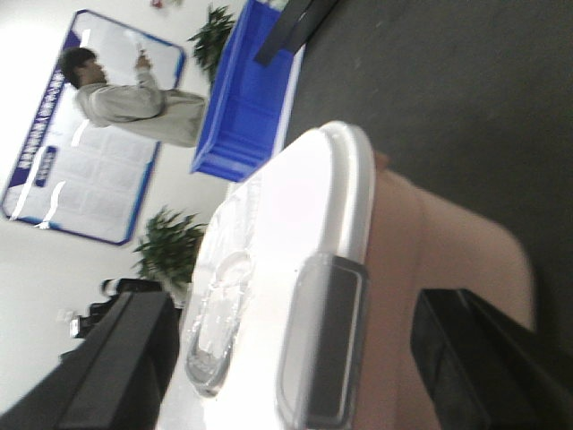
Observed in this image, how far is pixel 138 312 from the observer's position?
102mm

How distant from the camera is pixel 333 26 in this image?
0.842 m

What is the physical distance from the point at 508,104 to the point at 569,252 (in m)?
0.130

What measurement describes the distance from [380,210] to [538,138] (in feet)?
0.522

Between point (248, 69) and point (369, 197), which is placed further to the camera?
point (248, 69)

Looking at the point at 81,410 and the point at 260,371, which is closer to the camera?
the point at 81,410

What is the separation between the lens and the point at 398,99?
0.500 m

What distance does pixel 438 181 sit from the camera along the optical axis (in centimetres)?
38.4

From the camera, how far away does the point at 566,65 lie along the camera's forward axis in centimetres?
28.9

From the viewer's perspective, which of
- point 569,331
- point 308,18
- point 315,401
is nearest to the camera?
point 315,401

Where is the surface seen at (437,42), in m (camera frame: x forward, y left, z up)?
(0.456, -0.155, 0.161)

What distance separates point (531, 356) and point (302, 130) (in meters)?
0.762

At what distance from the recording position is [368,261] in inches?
7.63

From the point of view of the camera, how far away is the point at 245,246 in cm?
26.0

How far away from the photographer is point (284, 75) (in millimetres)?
1058

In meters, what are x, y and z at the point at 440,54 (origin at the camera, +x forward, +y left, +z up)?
(0.445, -0.155, 0.146)

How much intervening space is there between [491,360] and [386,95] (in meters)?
0.481

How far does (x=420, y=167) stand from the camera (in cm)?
41.9

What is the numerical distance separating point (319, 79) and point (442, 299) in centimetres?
75.2

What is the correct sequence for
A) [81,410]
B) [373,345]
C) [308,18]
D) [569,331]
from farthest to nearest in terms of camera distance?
[308,18] > [569,331] > [373,345] > [81,410]

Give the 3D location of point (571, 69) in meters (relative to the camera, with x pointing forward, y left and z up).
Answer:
(0.284, -0.182, 0.083)

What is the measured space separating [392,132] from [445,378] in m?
0.421
